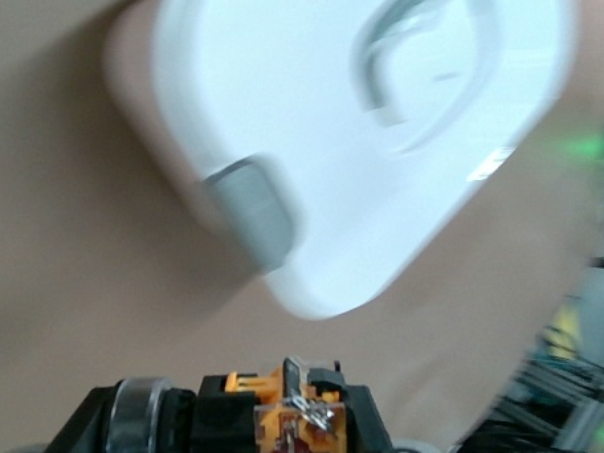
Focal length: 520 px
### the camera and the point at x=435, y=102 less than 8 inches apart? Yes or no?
No.

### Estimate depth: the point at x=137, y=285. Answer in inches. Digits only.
15.9

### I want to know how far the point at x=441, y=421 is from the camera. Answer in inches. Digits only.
31.2

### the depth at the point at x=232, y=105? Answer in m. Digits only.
0.240

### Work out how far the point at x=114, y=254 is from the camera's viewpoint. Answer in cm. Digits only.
38.4

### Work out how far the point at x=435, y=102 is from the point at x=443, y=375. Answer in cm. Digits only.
52.5

